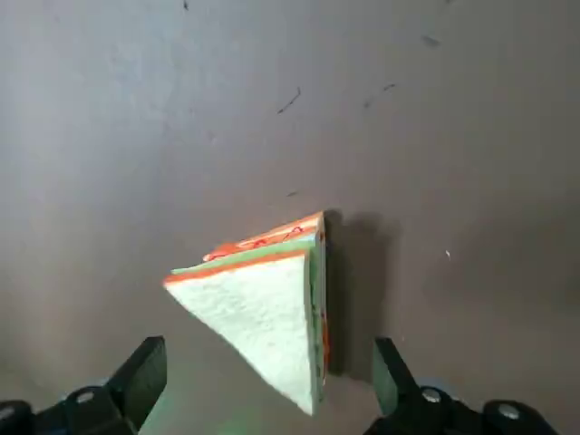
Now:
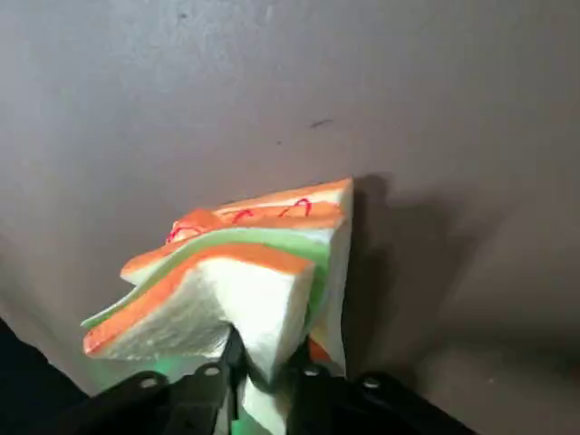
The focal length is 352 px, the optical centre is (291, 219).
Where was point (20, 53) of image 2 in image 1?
[82, 148]
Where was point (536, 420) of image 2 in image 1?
[428, 361]
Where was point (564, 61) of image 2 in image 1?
[400, 168]
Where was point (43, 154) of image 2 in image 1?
[81, 215]
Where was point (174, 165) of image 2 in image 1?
[196, 219]
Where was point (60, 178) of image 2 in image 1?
[91, 233]
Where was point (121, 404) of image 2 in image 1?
on the gripper
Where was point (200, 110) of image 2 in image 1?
[219, 185]
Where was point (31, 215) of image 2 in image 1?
[50, 265]
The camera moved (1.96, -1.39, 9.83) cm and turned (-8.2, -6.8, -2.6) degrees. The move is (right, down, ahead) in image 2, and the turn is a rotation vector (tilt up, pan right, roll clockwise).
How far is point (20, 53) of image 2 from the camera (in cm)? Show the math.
In image 1: (82, 148)
Lens distortion: small
Without the rotation = (82, 148) rotated by (8.2, 6.8, 2.6) degrees = (132, 91)
Disparity in x = 132 - 20 = 112 px
Pixels from centre = 132 - 291 = -159 px
Depth = (focal length × move right - pixels from centre × move ahead) / disparity = (352 × 1.96 - (-159) × 9.83) / 112 = (689.92 - (-1562.97)) / 112 = 2252.89 / 112 = 20.1 cm
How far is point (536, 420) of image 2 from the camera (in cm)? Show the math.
In image 1: (428, 361)
Lens distortion: small
Without the rotation = (428, 361) rotated by (8.2, 6.8, 2.6) degrees = (465, 318)
Disparity in y = 318 - 420 = -102 px
Pixels from centre = 318 - 219 = 99 px
Depth = (focal length × move down - pixels from centre × move ahead) / disparity = (352 × (-1.39) - 99 × 9.83) / (-102) = (-489.28 - 973.17) / (-102) = -1462.45 / (-102) = 14.3 cm
